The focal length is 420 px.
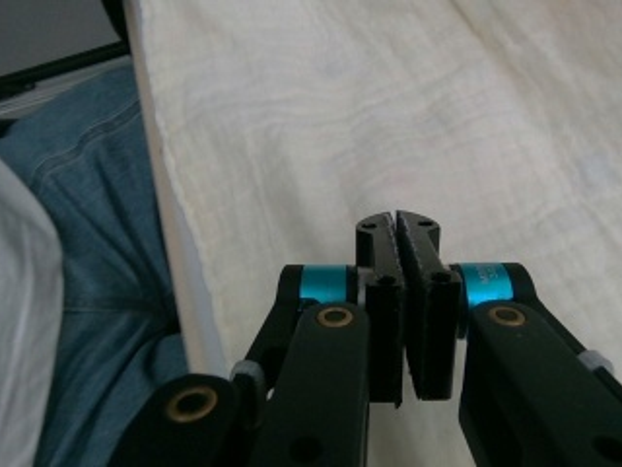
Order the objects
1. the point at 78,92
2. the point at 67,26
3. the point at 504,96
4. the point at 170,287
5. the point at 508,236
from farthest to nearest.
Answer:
the point at 67,26 > the point at 78,92 > the point at 170,287 > the point at 504,96 > the point at 508,236

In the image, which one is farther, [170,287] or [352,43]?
[170,287]

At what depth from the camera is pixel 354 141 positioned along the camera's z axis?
6.80 inches

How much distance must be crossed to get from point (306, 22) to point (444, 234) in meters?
0.143

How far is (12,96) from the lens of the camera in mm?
1291

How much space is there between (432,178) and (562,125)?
0.182 feet

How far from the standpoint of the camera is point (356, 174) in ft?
0.538

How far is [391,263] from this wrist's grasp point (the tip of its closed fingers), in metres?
0.026

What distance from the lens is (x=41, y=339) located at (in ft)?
0.795

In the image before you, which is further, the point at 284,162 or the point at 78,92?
the point at 78,92

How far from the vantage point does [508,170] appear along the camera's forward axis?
15.0 centimetres

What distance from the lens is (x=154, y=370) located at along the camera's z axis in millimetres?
259

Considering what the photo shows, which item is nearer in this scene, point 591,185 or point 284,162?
point 591,185

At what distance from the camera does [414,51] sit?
0.192 metres

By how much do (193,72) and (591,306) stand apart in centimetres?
20.3

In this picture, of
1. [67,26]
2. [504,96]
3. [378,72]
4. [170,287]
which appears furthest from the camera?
[67,26]

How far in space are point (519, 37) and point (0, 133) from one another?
15.60 inches

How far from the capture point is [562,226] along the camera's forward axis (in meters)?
0.135

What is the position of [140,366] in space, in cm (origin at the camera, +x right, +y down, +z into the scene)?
(-10.0, 7.9, 26.1)

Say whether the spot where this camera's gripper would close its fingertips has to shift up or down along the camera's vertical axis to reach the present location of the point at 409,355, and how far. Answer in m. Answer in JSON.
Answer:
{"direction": "down", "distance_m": 0.019}

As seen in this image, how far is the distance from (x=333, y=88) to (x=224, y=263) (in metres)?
0.093

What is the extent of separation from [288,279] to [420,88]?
12.9cm

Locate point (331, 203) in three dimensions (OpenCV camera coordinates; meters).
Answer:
(0.008, -0.011, 0.160)

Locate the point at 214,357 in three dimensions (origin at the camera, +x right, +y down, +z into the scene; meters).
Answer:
(-0.030, 0.039, 0.135)

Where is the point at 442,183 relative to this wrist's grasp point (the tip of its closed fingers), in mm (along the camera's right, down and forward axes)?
(30, -25, 42)

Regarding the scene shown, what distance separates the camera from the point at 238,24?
0.762 ft

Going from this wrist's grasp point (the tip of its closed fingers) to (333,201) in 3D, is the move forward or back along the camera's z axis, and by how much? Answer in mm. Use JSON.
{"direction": "forward", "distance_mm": 49}
